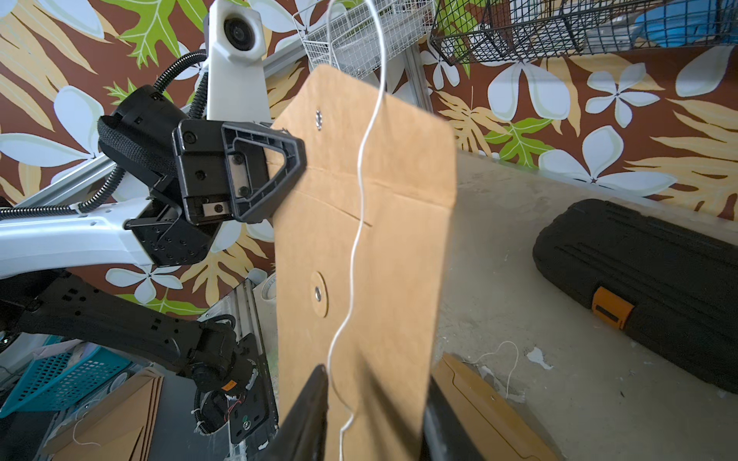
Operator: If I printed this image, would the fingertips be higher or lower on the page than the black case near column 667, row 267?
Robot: In the image, the fingertips appear lower than the black case near column 667, row 267.
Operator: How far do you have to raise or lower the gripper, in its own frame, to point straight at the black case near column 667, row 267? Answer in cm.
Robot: The TCP, moving up or down in the gripper's own frame to center on the black case near column 667, row 267, needs to go 9.2 centimetres down.
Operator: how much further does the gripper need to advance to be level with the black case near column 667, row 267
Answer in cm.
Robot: Along the tool axis, the black case near column 667, row 267 sits beyond the tool tip by 20.3 centimetres.
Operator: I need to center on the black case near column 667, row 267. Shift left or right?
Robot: Measured against the claw, the black case near column 667, row 267 lies right.
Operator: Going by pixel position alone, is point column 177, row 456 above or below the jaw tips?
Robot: Point column 177, row 456 appears below the jaw tips in the picture.
